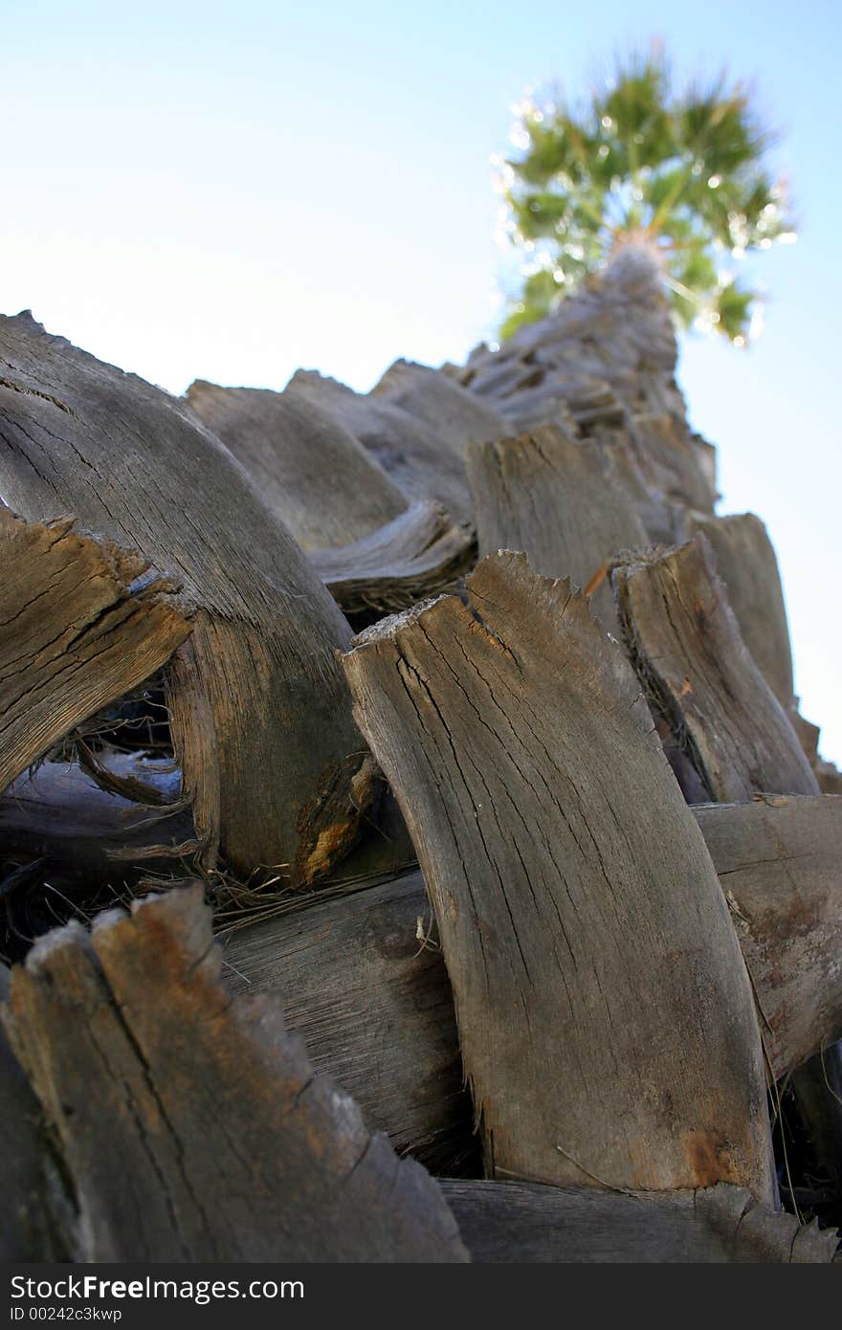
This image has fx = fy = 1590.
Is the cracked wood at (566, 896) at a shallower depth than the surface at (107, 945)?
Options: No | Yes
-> No
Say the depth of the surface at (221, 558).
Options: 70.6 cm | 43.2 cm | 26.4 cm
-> 43.2 cm
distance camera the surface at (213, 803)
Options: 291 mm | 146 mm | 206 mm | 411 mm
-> 411 mm
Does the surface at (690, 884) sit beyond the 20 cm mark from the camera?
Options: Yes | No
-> Yes
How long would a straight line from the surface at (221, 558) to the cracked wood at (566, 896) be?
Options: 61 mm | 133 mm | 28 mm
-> 133 mm
